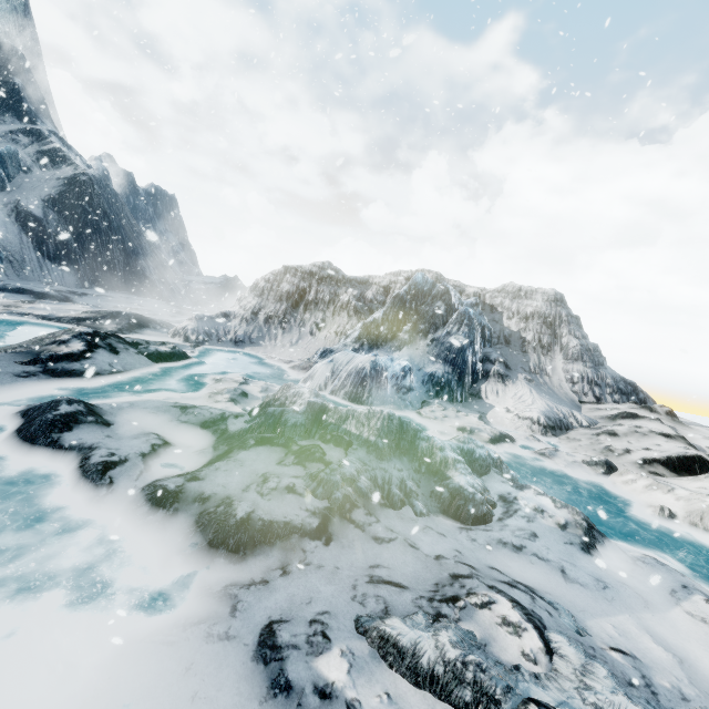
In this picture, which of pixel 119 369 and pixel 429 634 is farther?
pixel 119 369

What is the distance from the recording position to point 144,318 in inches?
687

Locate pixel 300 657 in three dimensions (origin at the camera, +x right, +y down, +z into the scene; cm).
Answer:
(-43, 244, 285)

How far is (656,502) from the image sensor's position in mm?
7445

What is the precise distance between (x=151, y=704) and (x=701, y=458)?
1176cm

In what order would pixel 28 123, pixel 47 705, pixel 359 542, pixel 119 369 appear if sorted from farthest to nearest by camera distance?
pixel 28 123 → pixel 119 369 → pixel 359 542 → pixel 47 705

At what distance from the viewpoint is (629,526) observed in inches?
275

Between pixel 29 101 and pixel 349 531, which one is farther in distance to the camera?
pixel 29 101

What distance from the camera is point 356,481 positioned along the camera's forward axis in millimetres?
5262

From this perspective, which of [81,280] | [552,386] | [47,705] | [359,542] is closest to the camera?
[47,705]

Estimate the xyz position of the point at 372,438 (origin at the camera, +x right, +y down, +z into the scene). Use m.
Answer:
(0.32, 1.46, 6.20)

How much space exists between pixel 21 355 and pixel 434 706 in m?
11.0

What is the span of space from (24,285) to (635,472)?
99.9ft

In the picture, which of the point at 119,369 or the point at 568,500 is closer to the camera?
the point at 568,500

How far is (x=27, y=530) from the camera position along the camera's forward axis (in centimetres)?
417

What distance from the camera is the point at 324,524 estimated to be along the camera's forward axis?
446cm

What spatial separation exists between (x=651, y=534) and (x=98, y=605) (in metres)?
8.92

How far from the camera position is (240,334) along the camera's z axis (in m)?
17.5

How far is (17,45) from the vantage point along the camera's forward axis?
4109 cm

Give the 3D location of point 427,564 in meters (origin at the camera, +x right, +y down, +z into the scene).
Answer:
(0.87, 2.51, 4.25)

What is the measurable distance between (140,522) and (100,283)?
32758 millimetres

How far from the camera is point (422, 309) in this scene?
56.9 feet

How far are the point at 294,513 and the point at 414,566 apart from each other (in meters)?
1.58
